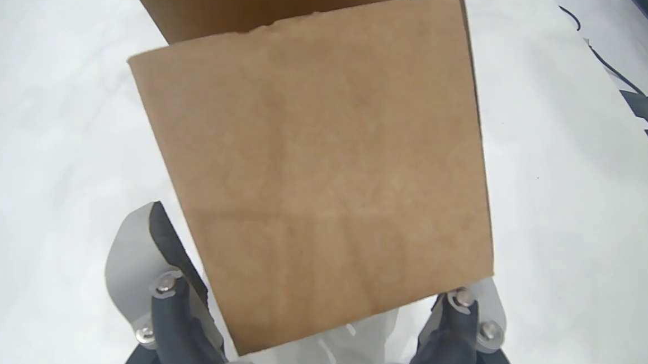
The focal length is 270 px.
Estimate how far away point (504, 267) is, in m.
0.153
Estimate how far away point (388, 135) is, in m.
0.066
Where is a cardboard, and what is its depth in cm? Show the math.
Pixel: (322, 152)
Endpoints: (182, 207), (478, 120)
Apparent size = sqrt((478 - 182)**2 + (207 - 120)**2) = 309 px
Actual size ~ 7.7 cm
Distance = focal length * actual size / apparent size = 270 * 7.7 / 309 = 6.7 cm
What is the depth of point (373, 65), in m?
0.062
